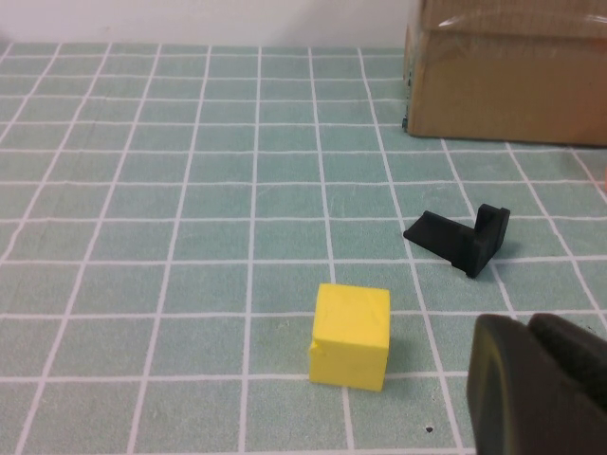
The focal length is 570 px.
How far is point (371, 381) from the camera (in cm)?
27.0
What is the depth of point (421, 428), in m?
0.261
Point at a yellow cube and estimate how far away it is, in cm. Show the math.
Pixel: (351, 334)
Edges: (344, 386), (358, 286)
Apparent span = sqrt((358 - 344)^2 + (386 - 286)^2) = 101 px
Actual span: about 4.8 cm
Distance = focal length * actual span / apparent span = 570 * 4.8 / 101 = 27.1 cm
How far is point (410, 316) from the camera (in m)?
0.311
